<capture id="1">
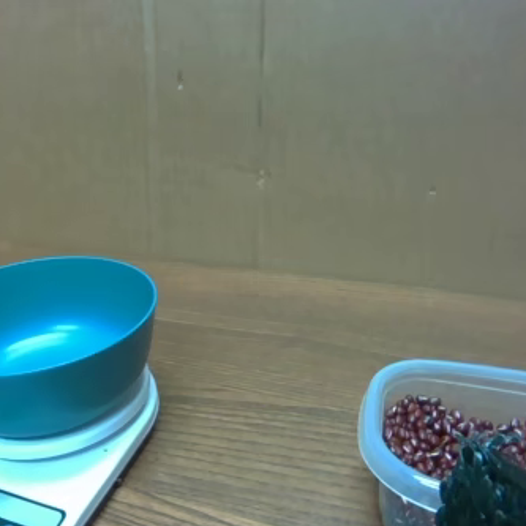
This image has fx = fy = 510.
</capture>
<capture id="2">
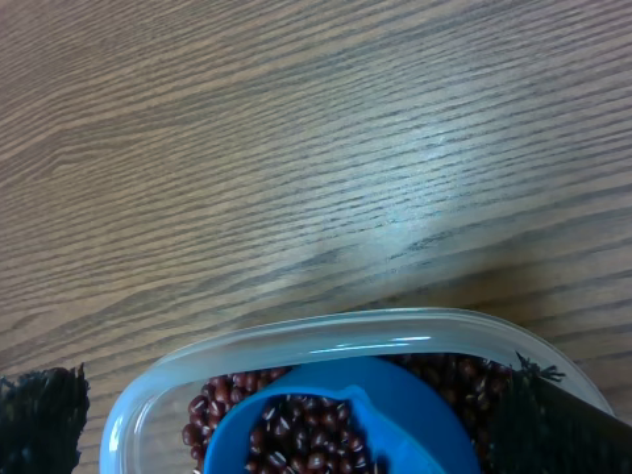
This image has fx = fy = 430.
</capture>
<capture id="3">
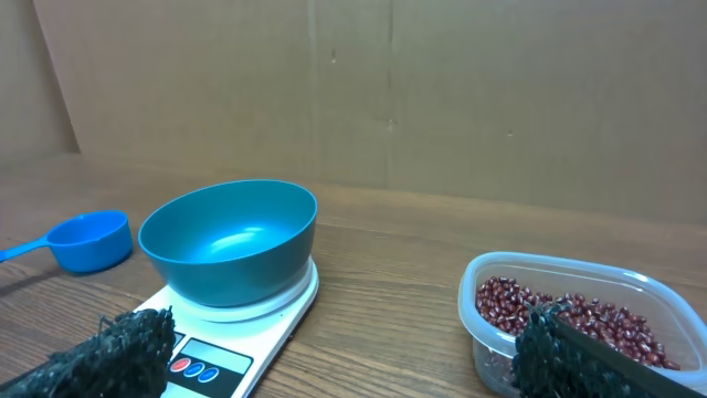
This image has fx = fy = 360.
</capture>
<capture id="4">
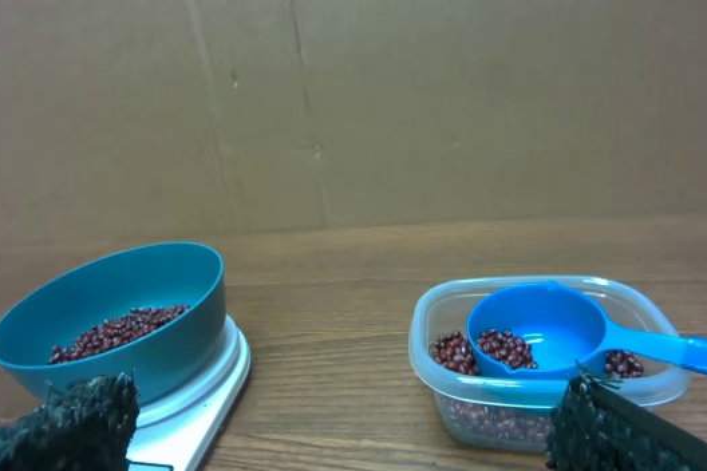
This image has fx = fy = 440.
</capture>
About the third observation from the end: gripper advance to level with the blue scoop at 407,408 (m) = 0.015
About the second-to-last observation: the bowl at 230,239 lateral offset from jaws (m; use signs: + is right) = -0.143
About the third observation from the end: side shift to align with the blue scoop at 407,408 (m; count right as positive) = +0.030
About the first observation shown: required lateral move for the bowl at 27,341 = left
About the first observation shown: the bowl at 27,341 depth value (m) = 0.420
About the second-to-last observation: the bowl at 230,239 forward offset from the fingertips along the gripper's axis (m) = 0.290
